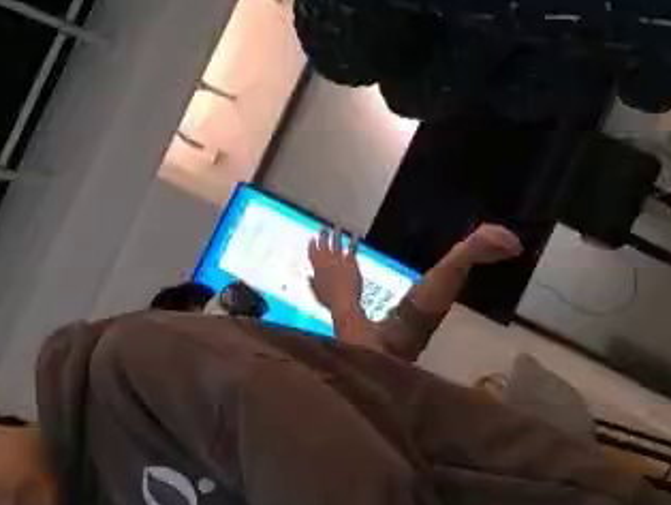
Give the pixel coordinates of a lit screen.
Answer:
[274, 255]

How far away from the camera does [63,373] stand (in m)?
0.82

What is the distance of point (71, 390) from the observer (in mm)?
816

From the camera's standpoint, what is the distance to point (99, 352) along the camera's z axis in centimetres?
81.3

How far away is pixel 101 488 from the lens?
822mm
